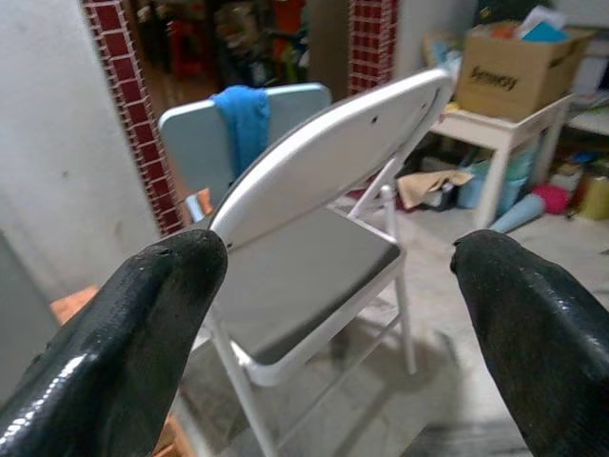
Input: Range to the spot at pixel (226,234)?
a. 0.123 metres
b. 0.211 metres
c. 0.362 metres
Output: c
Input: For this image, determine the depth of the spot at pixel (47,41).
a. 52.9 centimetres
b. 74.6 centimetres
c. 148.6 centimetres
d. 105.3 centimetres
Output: b
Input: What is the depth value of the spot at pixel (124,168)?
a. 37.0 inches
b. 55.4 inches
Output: a
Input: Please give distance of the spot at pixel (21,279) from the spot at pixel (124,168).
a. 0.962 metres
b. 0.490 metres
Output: b
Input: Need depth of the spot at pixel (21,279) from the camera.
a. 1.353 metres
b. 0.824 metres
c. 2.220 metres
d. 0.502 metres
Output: d
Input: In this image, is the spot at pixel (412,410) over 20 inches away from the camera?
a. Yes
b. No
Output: a
